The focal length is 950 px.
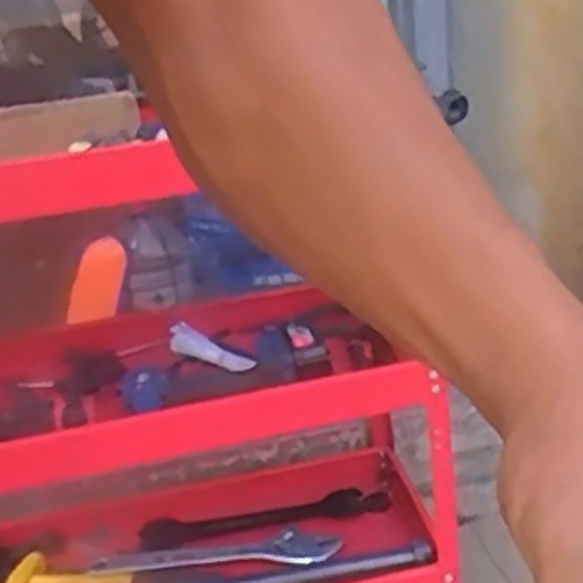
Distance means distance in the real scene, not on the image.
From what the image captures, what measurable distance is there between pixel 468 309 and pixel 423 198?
0.122 ft

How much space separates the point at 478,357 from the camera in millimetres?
275

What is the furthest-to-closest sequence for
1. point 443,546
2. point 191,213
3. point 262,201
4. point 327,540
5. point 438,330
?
point 191,213 → point 327,540 → point 443,546 → point 262,201 → point 438,330

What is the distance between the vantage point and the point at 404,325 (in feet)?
0.967

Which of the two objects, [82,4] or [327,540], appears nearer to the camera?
[327,540]

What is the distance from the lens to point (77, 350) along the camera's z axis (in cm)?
132.2

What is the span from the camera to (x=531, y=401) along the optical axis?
0.847ft

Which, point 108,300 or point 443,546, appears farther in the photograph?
point 108,300

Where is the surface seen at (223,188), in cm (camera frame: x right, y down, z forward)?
(-2.2, -3.4, 32.7)

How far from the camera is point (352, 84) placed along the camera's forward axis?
303 millimetres

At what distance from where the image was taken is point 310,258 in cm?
31.3

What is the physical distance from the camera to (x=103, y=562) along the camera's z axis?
1307 millimetres

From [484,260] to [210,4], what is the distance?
124 mm

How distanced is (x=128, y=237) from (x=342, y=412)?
2.738ft

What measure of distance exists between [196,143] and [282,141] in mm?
35

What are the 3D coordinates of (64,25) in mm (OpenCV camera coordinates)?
(-607, -713, 2708)

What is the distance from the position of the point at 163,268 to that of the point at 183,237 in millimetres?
99

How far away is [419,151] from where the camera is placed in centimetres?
29.4

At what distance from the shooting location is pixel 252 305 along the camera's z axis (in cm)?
138.1

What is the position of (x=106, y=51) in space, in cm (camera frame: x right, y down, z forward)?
(-47.8, -62.4, 260.0)

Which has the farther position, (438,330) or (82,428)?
(82,428)

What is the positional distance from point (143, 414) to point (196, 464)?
1.254 ft

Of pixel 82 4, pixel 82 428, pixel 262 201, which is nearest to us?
pixel 262 201
